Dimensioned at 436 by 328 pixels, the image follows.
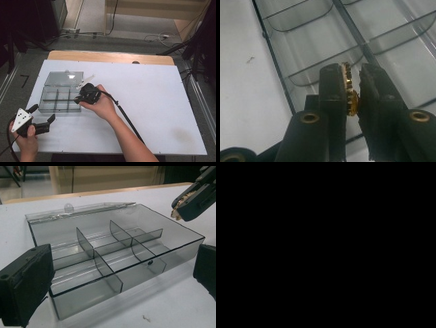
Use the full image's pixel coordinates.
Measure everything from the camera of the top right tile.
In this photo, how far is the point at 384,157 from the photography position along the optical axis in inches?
3.23

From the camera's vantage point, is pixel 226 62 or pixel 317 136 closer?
pixel 317 136

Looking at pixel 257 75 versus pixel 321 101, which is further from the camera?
pixel 257 75

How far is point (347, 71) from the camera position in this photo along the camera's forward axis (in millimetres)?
107

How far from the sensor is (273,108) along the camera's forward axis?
18.1 centimetres

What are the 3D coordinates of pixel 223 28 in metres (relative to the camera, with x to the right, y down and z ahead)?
(-0.103, -0.052, 0.226)

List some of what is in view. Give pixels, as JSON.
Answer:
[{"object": "small gold toothed wheel", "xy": [350, 89]}, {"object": "clear divided box", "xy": [384, 18]}]

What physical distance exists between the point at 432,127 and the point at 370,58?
0.114 metres

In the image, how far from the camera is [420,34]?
0.184 metres

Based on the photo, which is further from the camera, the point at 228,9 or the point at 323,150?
the point at 228,9

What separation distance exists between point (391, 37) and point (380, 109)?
0.109 meters

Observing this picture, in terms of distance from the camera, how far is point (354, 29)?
195mm

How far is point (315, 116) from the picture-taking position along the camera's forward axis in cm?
7.6

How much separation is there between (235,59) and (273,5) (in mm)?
66

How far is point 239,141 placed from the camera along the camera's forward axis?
0.571 feet

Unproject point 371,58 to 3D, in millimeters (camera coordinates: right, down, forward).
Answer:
(35, -17, 176)

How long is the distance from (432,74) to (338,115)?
0.118 metres

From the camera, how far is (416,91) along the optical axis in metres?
0.166
